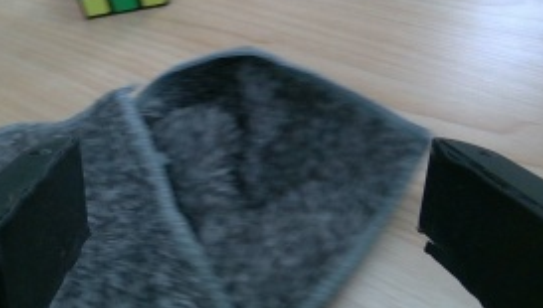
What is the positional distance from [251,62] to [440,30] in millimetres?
118

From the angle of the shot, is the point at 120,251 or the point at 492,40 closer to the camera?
the point at 120,251

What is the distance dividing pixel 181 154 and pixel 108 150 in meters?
0.034

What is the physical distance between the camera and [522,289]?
75 millimetres

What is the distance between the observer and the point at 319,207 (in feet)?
0.593

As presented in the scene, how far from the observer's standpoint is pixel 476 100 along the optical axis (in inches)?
8.79

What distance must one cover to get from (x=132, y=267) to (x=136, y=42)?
0.145m

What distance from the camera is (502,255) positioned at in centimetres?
7.8

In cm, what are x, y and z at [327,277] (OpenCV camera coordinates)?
(2.0, 4.6, 16.7)

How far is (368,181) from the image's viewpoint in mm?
186

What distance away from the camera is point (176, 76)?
20.4 cm

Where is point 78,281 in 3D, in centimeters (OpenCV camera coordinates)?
(-7.5, 5.0, 16.2)

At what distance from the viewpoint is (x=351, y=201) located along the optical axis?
0.182 m

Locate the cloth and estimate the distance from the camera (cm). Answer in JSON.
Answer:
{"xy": [215, 223], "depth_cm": 17.6}

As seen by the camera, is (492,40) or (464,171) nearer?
(464,171)

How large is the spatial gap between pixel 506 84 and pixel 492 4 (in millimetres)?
66

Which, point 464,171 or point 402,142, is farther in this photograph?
point 402,142

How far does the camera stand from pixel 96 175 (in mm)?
185
